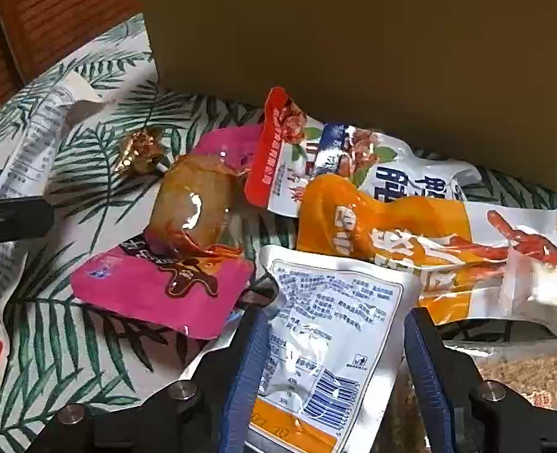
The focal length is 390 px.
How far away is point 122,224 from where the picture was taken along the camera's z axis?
202mm

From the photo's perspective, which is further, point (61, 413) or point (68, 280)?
point (68, 280)

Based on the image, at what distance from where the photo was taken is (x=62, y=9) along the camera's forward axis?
652mm

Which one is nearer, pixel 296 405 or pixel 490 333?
pixel 296 405

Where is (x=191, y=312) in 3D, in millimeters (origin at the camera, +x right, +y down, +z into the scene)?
(-30, 29, 129)

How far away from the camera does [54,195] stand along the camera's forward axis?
0.736 feet

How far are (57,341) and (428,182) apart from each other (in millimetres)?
194

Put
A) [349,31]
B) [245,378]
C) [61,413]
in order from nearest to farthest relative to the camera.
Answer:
[61,413]
[245,378]
[349,31]

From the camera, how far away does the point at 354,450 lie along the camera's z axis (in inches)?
3.77

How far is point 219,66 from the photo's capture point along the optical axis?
0.244 m

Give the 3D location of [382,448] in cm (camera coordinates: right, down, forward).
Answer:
(3.3, 7.6, 11.2)

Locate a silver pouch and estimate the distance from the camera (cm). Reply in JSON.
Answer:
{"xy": [333, 341], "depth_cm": 11.7}

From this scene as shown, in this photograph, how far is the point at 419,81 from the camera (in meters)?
0.183

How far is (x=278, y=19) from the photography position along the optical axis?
0.195m

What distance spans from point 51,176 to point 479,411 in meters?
0.276

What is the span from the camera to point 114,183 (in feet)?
0.737

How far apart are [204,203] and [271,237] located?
0.120 feet

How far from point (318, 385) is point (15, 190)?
164 millimetres
